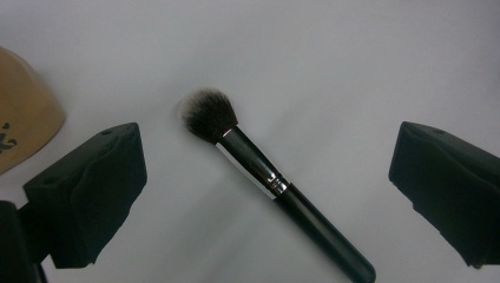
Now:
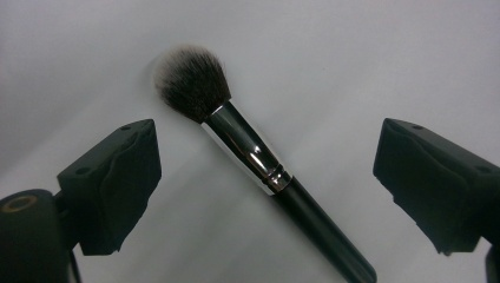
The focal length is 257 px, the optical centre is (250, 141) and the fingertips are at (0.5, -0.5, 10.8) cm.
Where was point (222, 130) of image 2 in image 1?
[232, 148]
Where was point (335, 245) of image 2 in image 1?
[337, 245]
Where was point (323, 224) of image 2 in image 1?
[321, 224]
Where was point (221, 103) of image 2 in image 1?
[230, 127]
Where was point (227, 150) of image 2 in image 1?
[236, 164]
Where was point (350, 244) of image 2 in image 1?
[349, 244]
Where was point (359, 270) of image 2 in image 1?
[360, 268]
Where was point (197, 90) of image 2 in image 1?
[212, 118]
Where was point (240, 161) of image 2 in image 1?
[247, 172]
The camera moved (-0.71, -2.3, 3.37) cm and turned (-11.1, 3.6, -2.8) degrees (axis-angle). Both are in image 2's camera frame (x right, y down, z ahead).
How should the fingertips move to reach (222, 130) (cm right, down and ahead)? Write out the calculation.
In image 1: (232, 148)
Lens distortion: small
Without the rotation = (232, 148) rotated by (11.1, -3.6, 2.8) degrees = (216, 96)
Shift in y = 96 - 130 = -34 px
Pixels from centre = 96 - 141 = -45 px
Depth = (focal length × move down - pixels from centre × move ahead) / shift = (257 × (-2.3) - (-45) × 3.37) / (-34) = (-591.1 - (-151.65)) / (-34) = -439.45 / (-34) = 12.9 cm
Right of the camera = (x - centre x) × depth / focal length = (222 - 250) × 12.9 / 257 = -1.4 cm
Down from the camera = (y - centre y) × depth / focal length = (130 - 141) × 12.9 / 257 = -0.6 cm
Offset = (right, down, depth) - fingertips = (-1.4, -0.6, 12.9) - (0.5, -0.5, 10.8) = (-1.9, -0.1, 2.1) cm
If I closed now, would that point be between the fingertips? no
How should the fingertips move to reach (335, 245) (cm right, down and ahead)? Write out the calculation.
In image 1: (337, 245)
Lens distortion: small
Without the rotation = (337, 245) rotated by (11.1, -3.6, 2.8) degrees = (311, 193)
Shift in y = 193 - 245 = -52 px
Pixels from centre = 193 - 141 = 52 px
Depth = (focal length × move down - pixels from centre × move ahead) / shift = (257 × (-2.3) - 52 × 3.37) / (-52) = (-591.1 - 175.24) / (-52) = -766.34 / (-52) = 14.7 cm
Right of the camera = (x - centre x) × depth / focal length = (335 - 250) × 14.7 / 257 = 4.9 cm
Down from the camera = (y - centre y) × depth / focal length = (245 - 141) × 14.7 / 257 = 5.9 cm
Offset = (right, down, depth) - fingertips = (4.9, 5.9, 14.7) - (0.5, -0.5, 10.8) = (4.4, 6.4, 3.9) cm
If I closed now, would that point be between the fingertips? no
